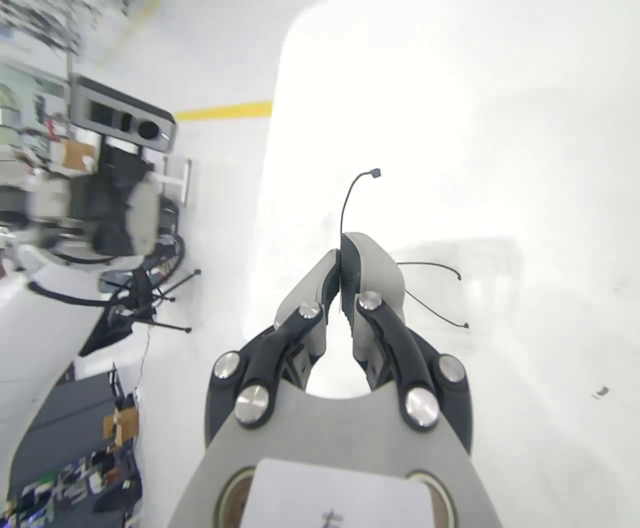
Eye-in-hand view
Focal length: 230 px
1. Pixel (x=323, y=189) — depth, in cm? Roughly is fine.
I'd say 33 cm.
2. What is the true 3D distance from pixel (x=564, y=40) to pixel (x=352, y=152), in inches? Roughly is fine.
8 in
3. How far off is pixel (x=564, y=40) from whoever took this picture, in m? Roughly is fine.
Roughly 0.18 m.
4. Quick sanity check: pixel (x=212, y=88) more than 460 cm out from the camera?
No
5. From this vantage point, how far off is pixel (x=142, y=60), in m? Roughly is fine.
Somewhere near 3.09 m.
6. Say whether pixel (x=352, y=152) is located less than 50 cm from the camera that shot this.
Yes
